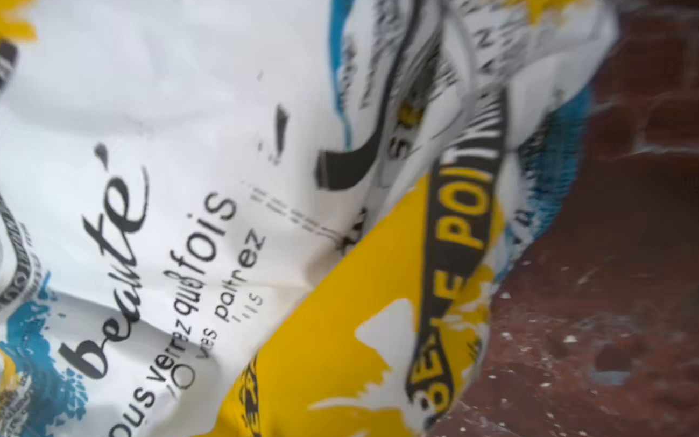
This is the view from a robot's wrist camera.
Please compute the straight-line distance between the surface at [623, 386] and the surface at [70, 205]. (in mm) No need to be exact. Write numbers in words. two hundred sixty-three millimetres
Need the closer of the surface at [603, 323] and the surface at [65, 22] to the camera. the surface at [65, 22]
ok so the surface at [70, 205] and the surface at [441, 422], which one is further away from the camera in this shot the surface at [441, 422]
